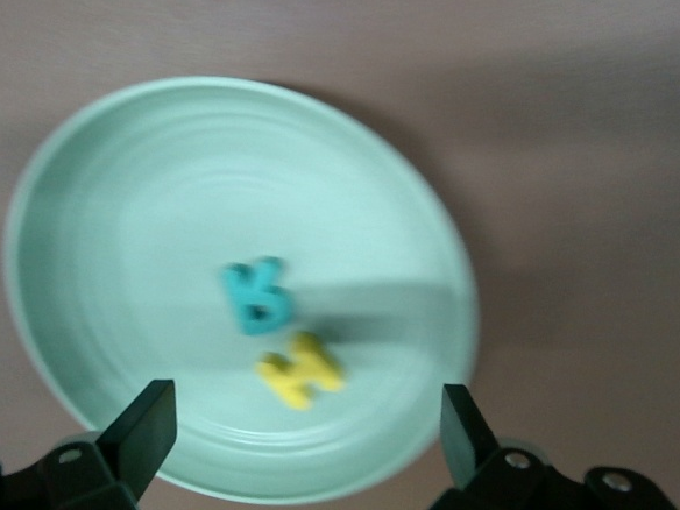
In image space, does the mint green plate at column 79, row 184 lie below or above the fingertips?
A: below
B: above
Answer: B
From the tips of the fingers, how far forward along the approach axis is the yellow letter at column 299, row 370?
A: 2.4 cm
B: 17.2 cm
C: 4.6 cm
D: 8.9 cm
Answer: C
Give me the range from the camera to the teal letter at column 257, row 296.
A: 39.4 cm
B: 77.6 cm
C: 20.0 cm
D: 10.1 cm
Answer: C
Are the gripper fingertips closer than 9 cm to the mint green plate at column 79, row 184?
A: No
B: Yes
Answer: A
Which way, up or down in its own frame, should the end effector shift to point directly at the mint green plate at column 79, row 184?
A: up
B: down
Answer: A
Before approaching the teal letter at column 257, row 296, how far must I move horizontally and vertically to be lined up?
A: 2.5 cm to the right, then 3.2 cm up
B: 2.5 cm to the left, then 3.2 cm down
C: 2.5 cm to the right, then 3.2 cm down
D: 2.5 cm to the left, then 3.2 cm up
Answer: D
